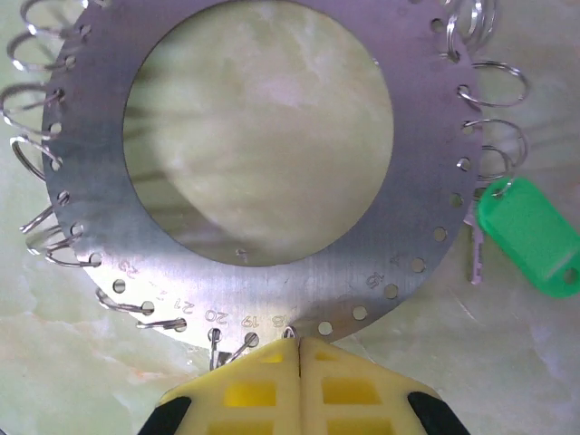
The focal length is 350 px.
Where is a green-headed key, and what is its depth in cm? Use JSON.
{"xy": [530, 237], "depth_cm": 11.7}
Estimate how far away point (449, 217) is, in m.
0.12
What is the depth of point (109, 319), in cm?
13.2
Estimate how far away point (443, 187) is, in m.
0.12
